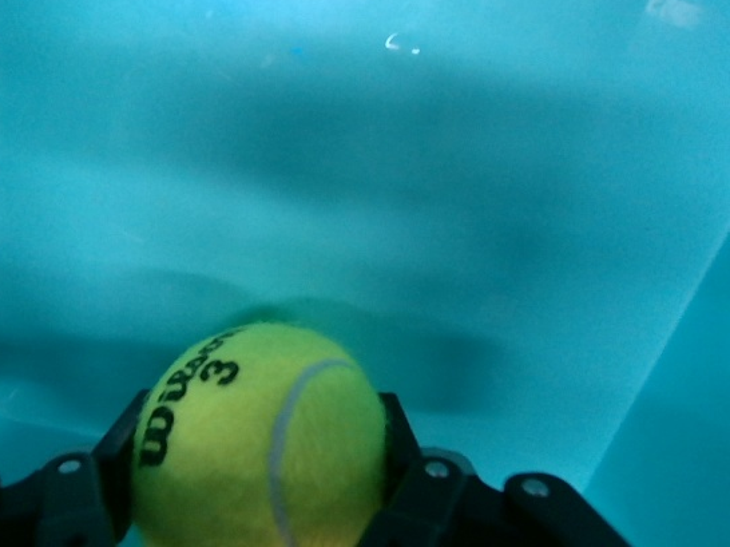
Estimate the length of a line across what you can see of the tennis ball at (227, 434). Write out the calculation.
Physical span: about 6.1 cm
Endpoints: (135, 434), (384, 434)
Span in the image = 384 - 135 = 249 px
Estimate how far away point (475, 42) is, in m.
0.133
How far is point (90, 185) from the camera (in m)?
0.150
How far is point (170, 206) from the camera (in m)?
0.150
